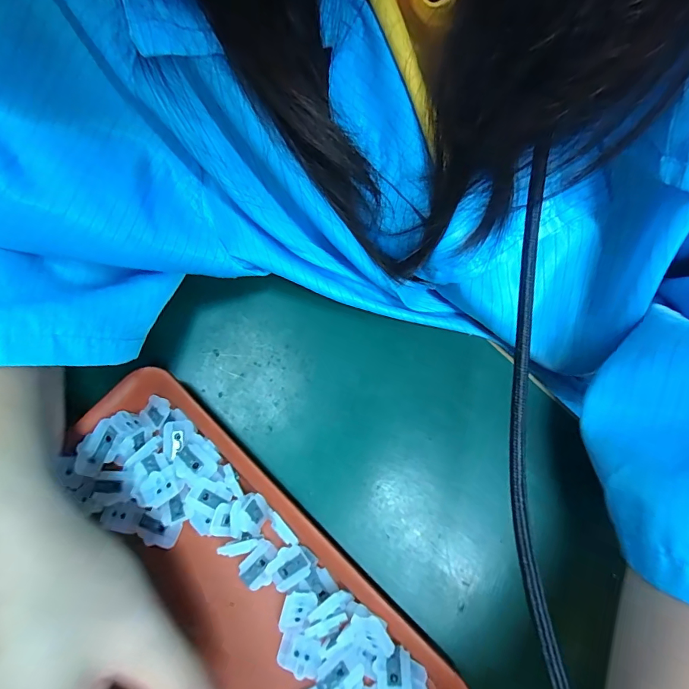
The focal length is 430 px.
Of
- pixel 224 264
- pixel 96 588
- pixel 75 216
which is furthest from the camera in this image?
pixel 224 264

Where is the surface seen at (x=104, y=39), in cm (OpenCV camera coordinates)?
(-8.7, -11.0, 15.4)

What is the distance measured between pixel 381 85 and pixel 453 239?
71 millimetres

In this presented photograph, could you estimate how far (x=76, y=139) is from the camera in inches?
8.13

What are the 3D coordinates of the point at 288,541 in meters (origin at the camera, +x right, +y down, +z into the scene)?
(-0.028, 0.099, 0.214)

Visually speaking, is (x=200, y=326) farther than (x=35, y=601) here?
Yes

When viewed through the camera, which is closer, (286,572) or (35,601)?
(35,601)

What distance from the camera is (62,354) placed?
19.7 cm

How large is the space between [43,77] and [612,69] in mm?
224

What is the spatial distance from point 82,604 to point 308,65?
21.7 centimetres

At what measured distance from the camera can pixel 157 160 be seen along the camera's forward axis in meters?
0.226

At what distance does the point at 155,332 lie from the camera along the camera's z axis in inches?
9.90

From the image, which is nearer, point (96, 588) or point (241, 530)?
point (96, 588)

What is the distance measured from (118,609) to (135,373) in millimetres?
120

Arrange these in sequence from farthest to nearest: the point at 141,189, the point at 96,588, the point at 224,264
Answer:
1. the point at 224,264
2. the point at 141,189
3. the point at 96,588

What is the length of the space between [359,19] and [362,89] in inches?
0.93

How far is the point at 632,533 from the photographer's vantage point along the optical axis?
0.535ft

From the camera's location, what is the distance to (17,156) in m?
0.191

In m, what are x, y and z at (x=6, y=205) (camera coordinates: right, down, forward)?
(-0.147, -0.060, 0.185)

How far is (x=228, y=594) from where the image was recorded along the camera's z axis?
0.224 m

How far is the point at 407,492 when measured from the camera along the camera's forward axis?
9.16 inches

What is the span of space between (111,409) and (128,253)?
8.6cm

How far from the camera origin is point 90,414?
0.759 ft
